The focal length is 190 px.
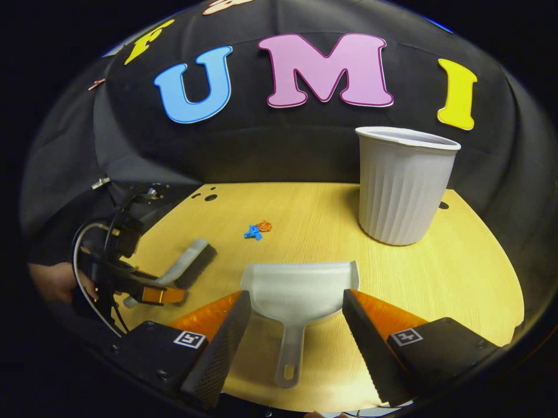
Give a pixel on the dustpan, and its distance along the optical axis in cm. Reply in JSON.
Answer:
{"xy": [294, 287], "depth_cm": 28.0}

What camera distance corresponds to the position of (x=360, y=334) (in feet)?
0.275

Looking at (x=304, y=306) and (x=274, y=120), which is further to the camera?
(x=274, y=120)

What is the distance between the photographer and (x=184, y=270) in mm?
314

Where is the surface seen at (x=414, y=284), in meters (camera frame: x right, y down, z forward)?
(0.233, 0.150, 0.234)

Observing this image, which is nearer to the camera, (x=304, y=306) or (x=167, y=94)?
(x=304, y=306)

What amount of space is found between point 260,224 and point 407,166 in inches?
13.19

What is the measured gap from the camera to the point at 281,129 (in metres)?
0.504

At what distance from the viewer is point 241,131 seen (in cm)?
53.3

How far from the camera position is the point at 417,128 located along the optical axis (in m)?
0.377

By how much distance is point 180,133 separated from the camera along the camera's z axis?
56.1cm

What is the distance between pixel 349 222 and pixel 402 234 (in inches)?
5.56

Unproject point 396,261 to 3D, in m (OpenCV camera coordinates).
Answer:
(0.223, 0.114, 0.291)

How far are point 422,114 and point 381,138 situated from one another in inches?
13.03

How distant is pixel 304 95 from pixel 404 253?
1.644 feet

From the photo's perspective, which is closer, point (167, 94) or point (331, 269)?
point (331, 269)

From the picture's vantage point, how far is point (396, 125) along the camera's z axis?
15.68 inches

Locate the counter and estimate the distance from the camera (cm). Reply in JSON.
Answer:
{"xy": [445, 278], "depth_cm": 21.7}

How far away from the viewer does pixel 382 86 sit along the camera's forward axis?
330 mm
